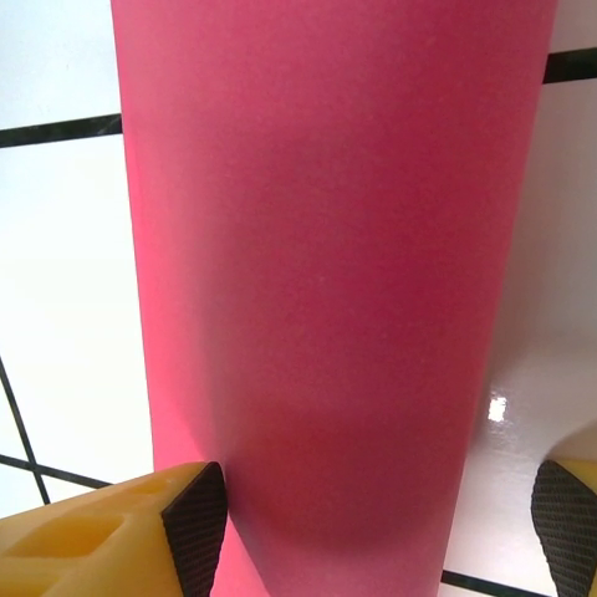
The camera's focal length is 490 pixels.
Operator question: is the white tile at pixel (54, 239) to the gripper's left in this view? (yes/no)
yes
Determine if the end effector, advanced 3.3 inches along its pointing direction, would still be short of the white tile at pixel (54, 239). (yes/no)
no
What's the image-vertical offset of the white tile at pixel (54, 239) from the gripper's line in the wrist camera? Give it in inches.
up: 1.3 inches
